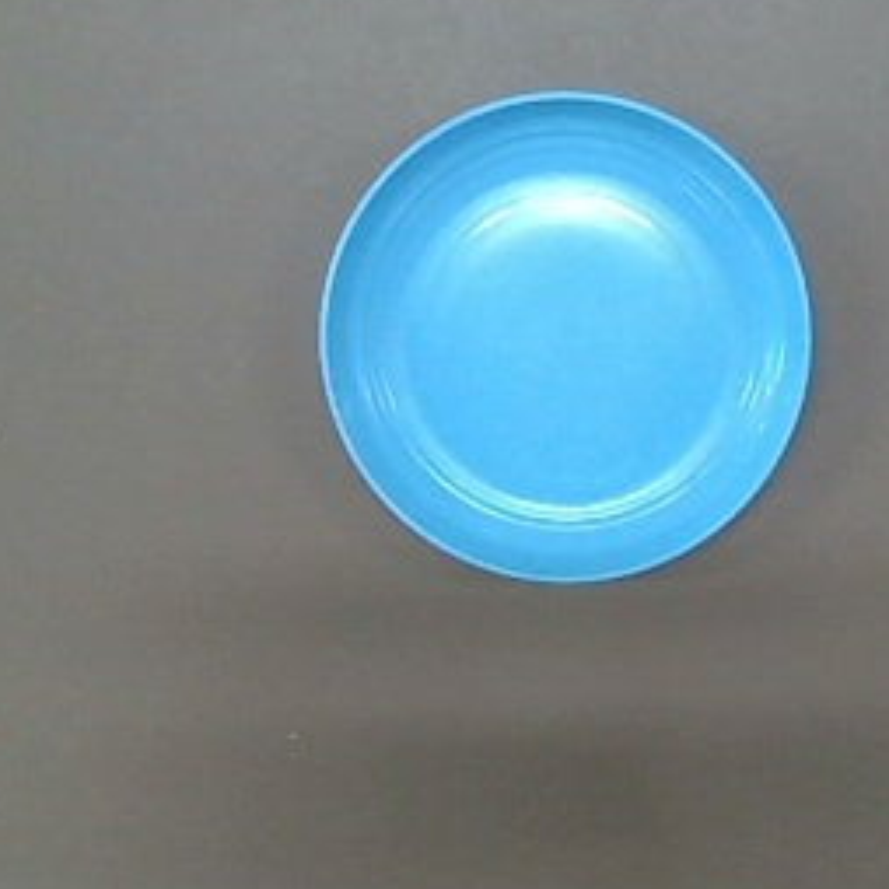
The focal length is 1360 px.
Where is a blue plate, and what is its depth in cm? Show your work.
Pixel: (372, 334)
Edge pixels: (320, 337), (813, 337)
Size in pixels = 813 - 320 = 493 px
Actual size ≈ 19.8 cm
Distance from the camera = focal length · actual size / size in pixels = 1360 · 19.8 / 493 = 54.6 cm
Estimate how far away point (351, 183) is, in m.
0.56
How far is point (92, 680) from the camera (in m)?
0.60
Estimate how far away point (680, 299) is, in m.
0.56
